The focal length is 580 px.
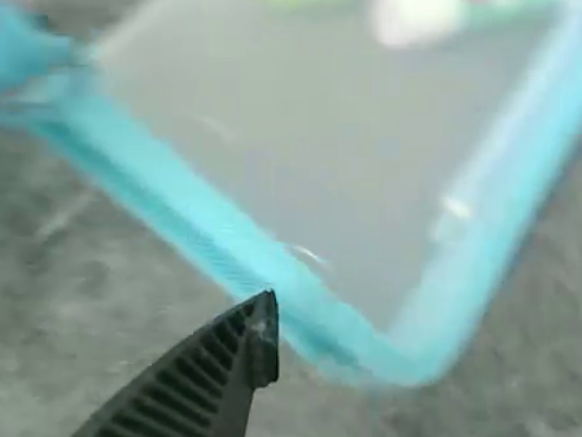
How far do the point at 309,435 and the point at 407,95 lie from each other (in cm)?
12.6

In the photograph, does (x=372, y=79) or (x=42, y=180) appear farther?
(x=372, y=79)

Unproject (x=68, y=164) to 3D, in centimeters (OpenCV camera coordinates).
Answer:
(-7.2, -1.8, 19.5)

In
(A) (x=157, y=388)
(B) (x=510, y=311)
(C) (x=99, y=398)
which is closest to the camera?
(A) (x=157, y=388)

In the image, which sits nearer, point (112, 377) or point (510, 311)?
point (112, 377)

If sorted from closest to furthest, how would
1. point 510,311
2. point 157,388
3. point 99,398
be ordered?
point 157,388, point 99,398, point 510,311

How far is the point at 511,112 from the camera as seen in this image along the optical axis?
8.70 inches

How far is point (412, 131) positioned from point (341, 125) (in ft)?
0.089

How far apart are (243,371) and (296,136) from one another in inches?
4.51

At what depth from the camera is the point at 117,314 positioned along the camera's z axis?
192mm

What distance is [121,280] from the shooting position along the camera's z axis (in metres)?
0.193

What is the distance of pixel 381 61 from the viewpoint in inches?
8.51

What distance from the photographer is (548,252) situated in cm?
21.6

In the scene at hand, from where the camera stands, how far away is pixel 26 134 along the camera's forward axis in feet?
0.639

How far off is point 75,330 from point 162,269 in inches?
1.26

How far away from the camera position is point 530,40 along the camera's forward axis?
0.744ft

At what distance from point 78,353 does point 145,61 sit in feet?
0.323

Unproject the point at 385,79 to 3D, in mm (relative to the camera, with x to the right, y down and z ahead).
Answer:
(35, -52, 216)

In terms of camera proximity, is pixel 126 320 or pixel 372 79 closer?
pixel 126 320

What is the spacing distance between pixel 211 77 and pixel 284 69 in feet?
0.085

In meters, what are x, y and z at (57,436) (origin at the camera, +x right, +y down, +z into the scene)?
(-0.071, 0.067, 0.185)

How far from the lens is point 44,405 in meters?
0.186

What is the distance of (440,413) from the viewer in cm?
20.2
